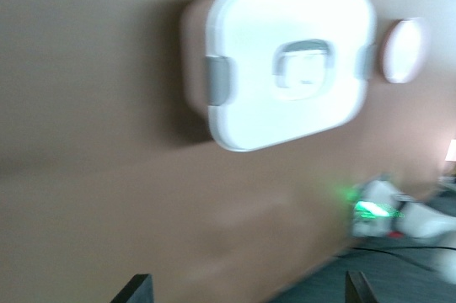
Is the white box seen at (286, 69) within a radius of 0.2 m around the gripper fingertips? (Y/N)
N.
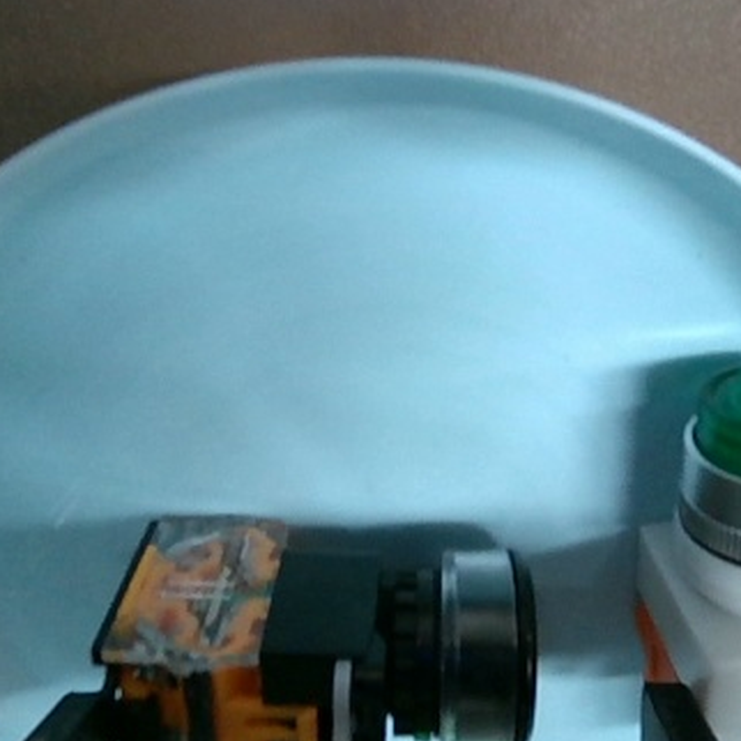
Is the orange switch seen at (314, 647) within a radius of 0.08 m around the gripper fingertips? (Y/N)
Y.
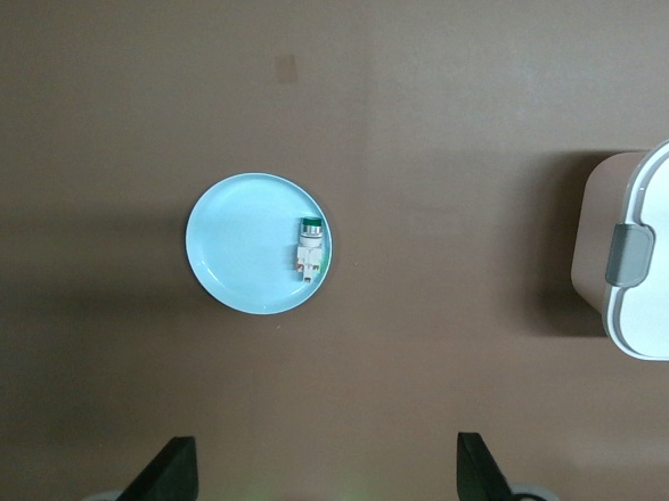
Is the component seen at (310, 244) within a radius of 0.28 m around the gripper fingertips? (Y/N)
N.
